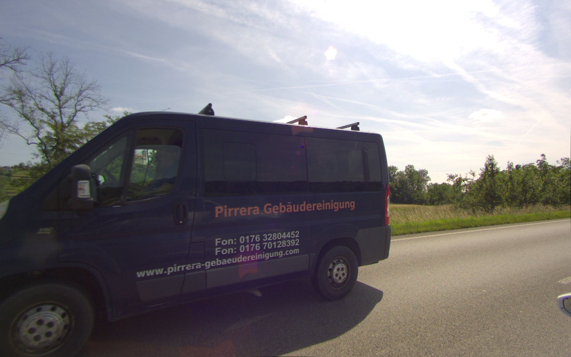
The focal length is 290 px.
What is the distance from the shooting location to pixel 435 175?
27.0m

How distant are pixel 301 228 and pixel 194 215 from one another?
1235 millimetres

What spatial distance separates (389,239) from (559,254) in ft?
15.7

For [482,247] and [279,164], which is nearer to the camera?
[279,164]

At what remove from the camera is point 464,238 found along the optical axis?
8.09 meters

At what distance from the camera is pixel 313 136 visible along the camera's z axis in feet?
12.1

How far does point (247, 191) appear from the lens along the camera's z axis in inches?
133

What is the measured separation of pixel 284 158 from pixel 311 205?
25.2 inches

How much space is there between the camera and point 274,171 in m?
3.66

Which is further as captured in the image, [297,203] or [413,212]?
[413,212]

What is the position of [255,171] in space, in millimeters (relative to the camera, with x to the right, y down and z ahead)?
(-410, -112, 3774)

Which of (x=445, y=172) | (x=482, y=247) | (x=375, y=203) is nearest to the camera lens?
(x=375, y=203)

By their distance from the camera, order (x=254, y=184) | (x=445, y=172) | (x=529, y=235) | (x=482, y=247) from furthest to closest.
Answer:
(x=445, y=172)
(x=529, y=235)
(x=482, y=247)
(x=254, y=184)

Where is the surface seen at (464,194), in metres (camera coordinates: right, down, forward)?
(14.94, 1.13, 24.78)

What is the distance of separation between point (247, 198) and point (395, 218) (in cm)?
241

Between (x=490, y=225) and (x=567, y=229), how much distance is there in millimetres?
2179

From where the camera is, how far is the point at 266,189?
3.27 metres

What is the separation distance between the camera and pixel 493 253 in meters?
6.32

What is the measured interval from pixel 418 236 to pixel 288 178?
252 cm

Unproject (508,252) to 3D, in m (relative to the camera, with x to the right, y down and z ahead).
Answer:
(4.82, 1.50, 6.38)

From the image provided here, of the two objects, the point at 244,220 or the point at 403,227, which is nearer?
the point at 244,220

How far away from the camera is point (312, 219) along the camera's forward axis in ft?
11.7

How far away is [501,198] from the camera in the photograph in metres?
23.9
